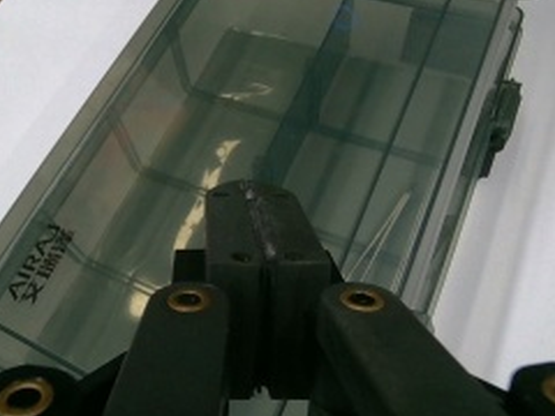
Pick the farther one: the spot at pixel 116,116 or the spot at pixel 45,128.
the spot at pixel 45,128
How far is the spot at pixel 452,271 from where the picture was taken? A rough figure will do.
roughly 8 in
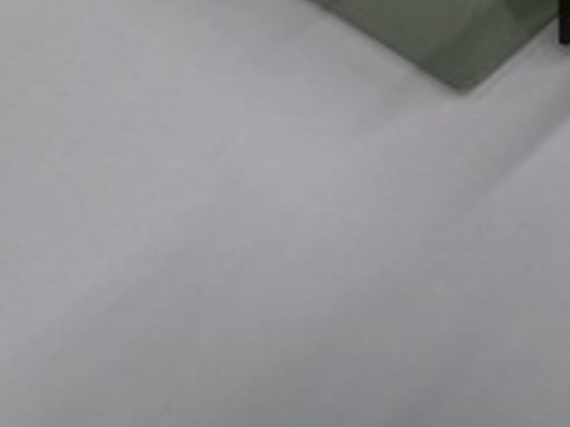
Pick the farther one: the spot at pixel 560,296 or the spot at pixel 406,60.
the spot at pixel 406,60
How far is the spot at pixel 57,49 from where the picture was taken? A rough figure will do.
roughly 8 in
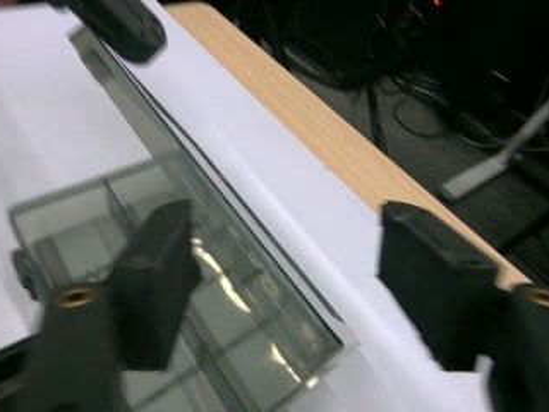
Pick the farther one: the spot at pixel 271,110 or the spot at pixel 314,357.
the spot at pixel 271,110
How far is the spot at pixel 325,189 from where the picture was taken? A rough figure will do.
roughly 14 in
